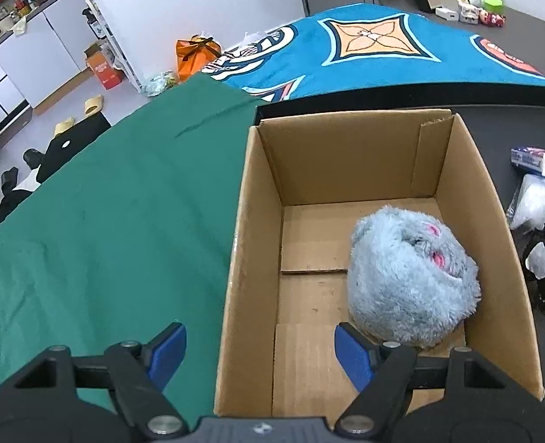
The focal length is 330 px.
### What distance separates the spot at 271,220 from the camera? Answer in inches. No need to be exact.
Approximately 9 in.

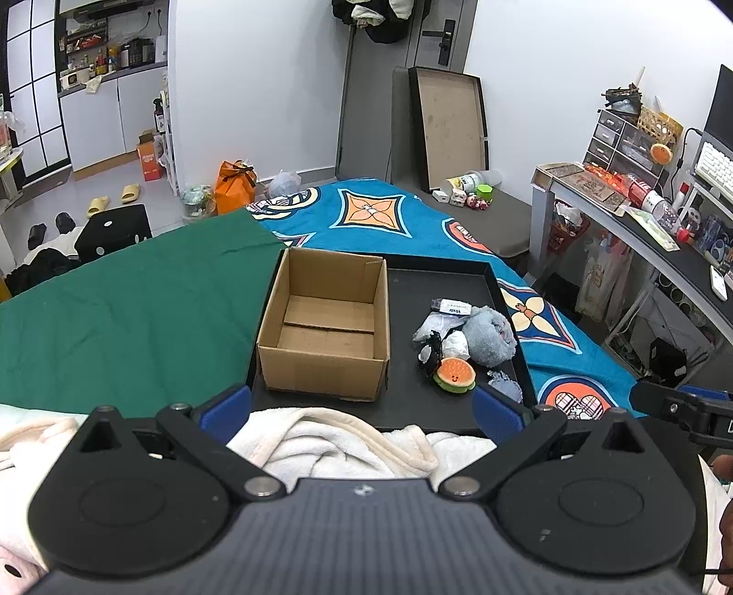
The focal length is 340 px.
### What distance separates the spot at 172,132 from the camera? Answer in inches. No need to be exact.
Approximately 50 in.

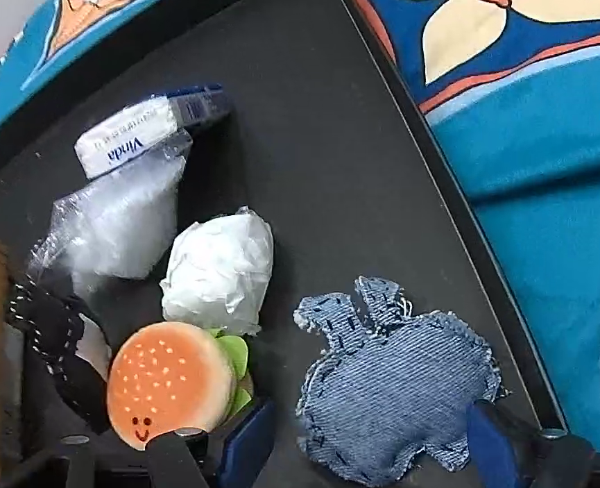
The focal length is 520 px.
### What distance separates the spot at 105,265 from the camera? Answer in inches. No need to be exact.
Approximately 8 in.

